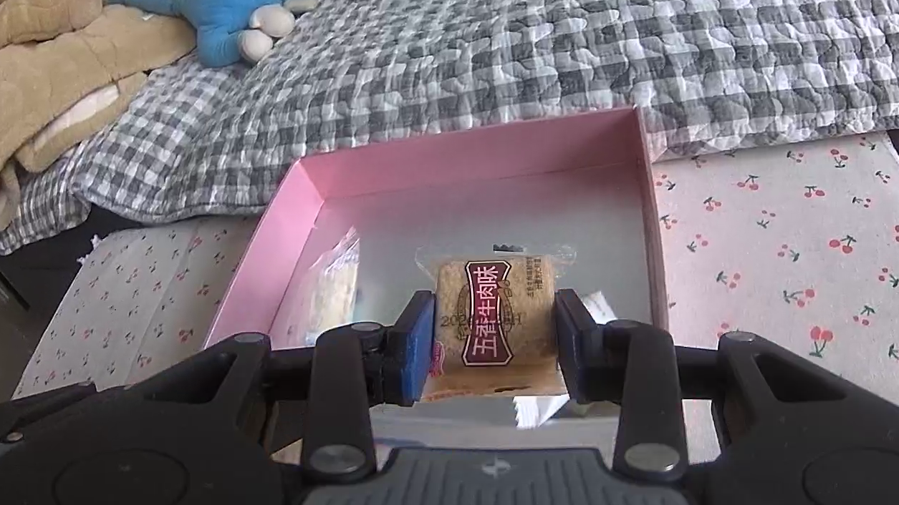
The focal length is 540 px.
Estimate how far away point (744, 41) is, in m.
0.327
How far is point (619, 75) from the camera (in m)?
0.350
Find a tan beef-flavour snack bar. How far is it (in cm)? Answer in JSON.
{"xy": [496, 343], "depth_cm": 12.7}
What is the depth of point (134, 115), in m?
0.562
